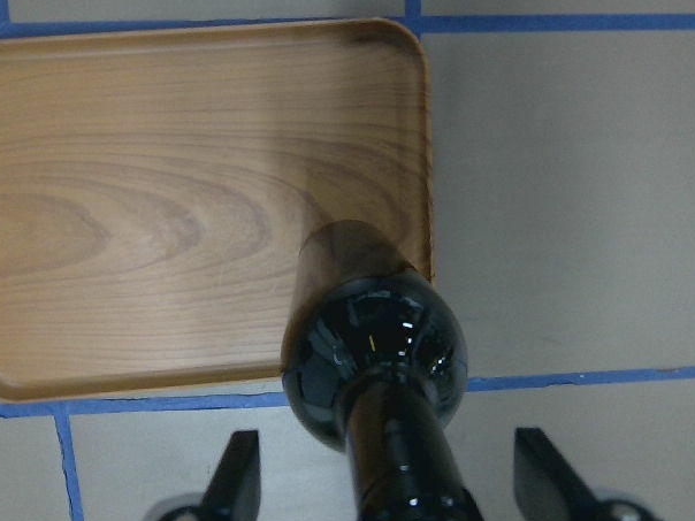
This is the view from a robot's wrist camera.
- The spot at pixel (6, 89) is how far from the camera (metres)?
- I'd say 0.31 metres.
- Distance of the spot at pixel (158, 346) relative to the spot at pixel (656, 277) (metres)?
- Around 0.35 metres, point to point.
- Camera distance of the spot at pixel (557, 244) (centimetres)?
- The camera is 36 centimetres from the spot at pixel (557, 244).
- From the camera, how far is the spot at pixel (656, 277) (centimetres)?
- I'd estimate 37 centimetres.
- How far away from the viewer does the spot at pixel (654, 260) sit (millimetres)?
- 370 millimetres.
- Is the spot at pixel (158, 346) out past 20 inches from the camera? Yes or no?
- No.
